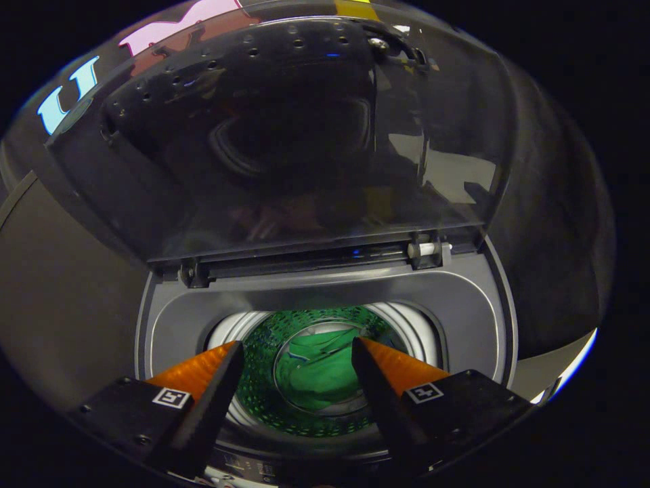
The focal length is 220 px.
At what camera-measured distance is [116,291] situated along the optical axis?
18.9cm

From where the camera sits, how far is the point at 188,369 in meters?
0.086

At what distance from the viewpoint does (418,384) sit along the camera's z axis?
7.8 centimetres

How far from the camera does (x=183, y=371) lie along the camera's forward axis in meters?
0.082

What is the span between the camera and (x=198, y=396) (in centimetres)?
6.3

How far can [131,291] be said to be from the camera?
21.6cm

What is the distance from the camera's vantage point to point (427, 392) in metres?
0.064
